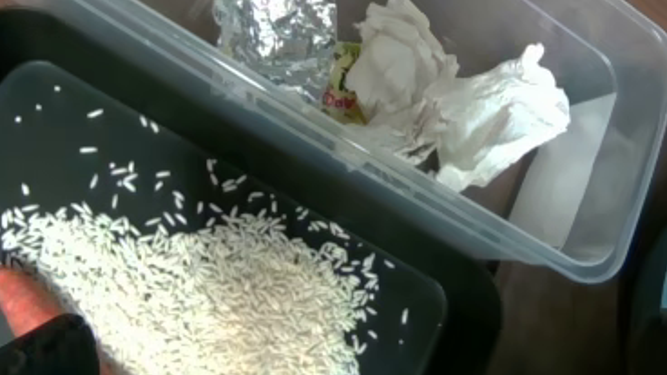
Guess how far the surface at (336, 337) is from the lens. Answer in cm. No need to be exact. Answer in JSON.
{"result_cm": 30}
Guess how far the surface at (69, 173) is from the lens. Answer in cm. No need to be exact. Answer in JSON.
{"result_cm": 27}
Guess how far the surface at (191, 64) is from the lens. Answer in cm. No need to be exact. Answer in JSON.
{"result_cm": 22}
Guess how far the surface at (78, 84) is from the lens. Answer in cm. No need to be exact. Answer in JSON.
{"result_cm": 28}
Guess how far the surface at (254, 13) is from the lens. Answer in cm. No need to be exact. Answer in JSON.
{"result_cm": 28}
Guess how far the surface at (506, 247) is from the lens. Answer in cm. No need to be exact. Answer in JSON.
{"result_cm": 24}
